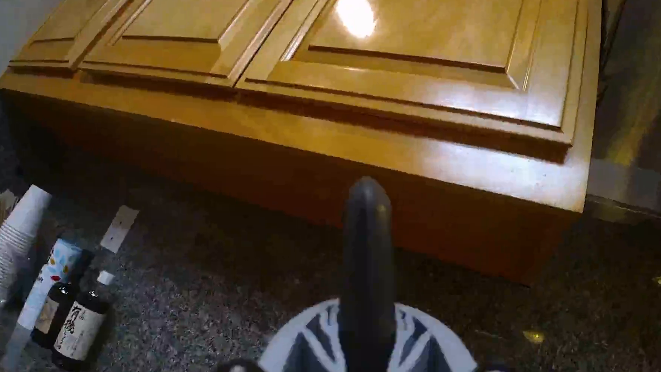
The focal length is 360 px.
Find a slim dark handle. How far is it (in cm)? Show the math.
Pixel: (367, 301)
Endpoints: (338, 316), (394, 315)
Size in the image = √((394 − 338)² + (316 − 315)²) = 56 px
Physical size ≈ 1.6 cm
Depth = focal length × physical size ÷ size in the image = 360 × 1.6 ÷ 56 = 10.3 cm
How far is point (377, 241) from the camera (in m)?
0.105
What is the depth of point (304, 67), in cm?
45.7
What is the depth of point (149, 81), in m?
0.555
